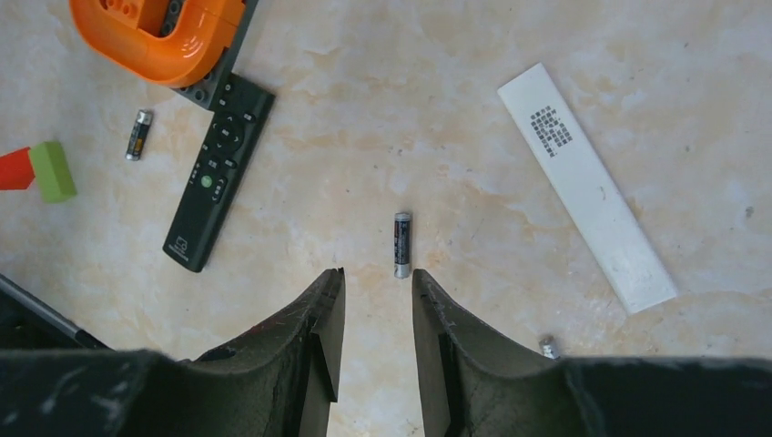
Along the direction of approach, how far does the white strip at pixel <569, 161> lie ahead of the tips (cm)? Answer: 9.2 cm
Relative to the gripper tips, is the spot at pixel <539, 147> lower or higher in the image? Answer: higher
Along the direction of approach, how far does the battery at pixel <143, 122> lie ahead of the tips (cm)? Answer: 18.4 cm
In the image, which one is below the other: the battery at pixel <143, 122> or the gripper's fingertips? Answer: the gripper's fingertips
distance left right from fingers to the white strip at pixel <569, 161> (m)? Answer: right 0.110 m
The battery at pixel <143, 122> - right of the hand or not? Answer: nope
